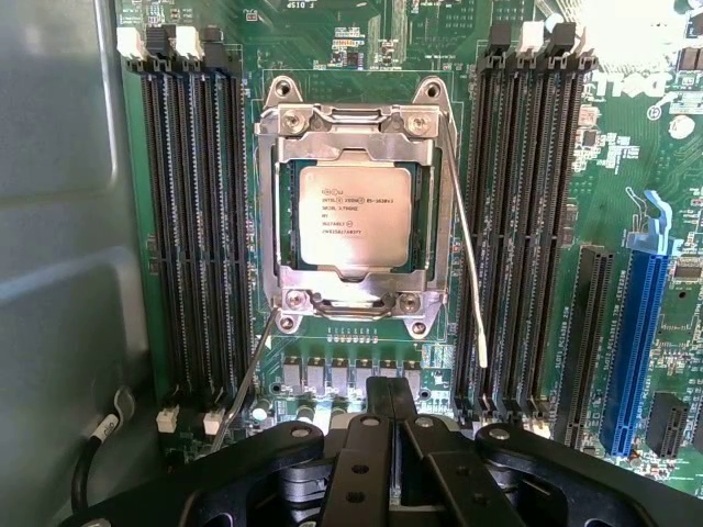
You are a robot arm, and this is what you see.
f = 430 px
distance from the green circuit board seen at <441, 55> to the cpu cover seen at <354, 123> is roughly 4.0 centimetres
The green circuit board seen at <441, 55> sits 15.7 centimetres from the camera.
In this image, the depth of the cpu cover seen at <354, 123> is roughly 15.9 centimetres.
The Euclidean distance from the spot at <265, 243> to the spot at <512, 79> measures 11.1 centimetres.
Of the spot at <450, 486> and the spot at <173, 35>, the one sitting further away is the spot at <173, 35>.
